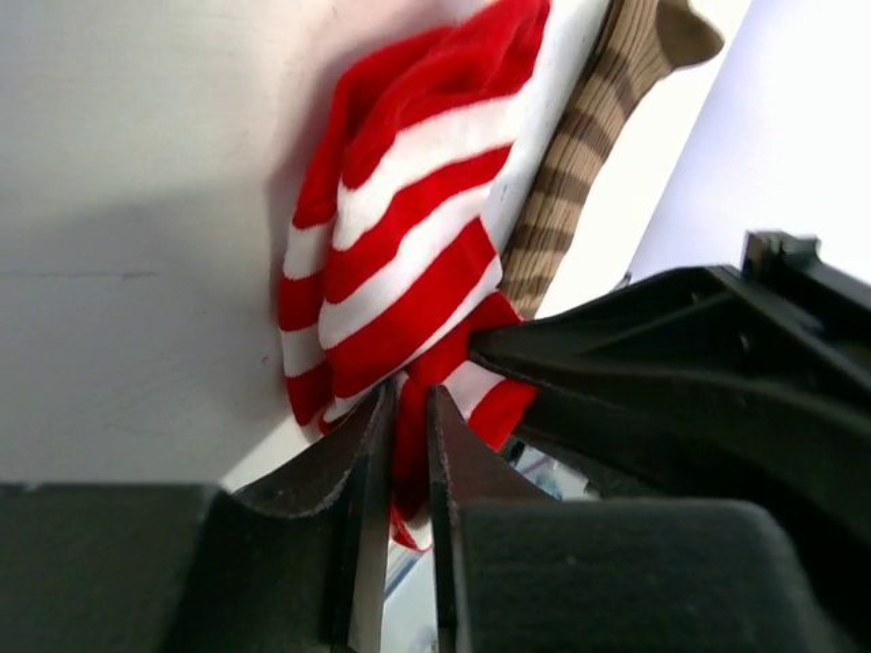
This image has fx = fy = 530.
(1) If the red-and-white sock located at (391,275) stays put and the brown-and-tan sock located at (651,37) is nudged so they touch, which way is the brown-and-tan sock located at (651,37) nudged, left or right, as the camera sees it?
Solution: left
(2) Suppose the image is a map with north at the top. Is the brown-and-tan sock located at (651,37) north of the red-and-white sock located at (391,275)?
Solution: yes
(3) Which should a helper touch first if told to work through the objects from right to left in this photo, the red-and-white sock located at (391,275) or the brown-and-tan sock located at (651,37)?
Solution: the brown-and-tan sock
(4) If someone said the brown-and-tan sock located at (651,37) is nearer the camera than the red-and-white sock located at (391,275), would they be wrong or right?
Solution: wrong
